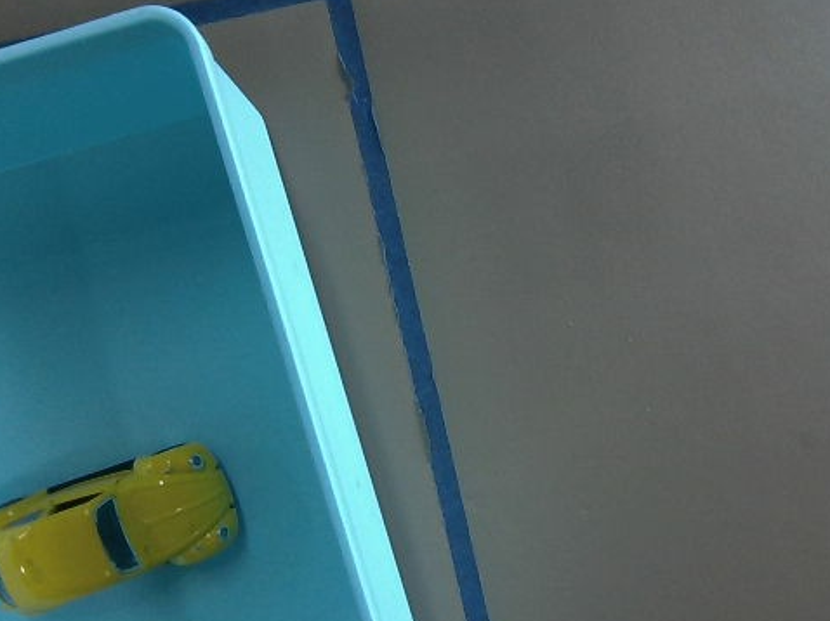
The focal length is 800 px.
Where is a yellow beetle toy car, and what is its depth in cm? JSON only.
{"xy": [61, 543], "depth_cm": 31.5}
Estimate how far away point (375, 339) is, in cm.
35.3
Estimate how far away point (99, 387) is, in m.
0.348
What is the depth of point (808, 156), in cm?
35.3
